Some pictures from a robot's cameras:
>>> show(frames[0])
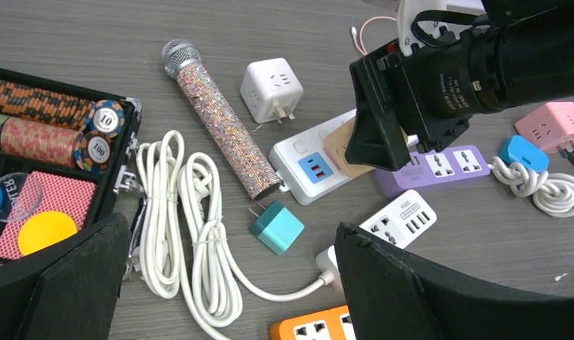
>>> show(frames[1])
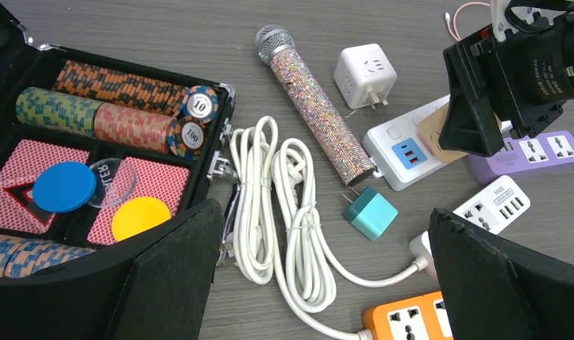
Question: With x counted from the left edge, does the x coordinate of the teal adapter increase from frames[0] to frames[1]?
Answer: yes

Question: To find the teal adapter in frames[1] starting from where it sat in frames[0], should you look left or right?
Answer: right

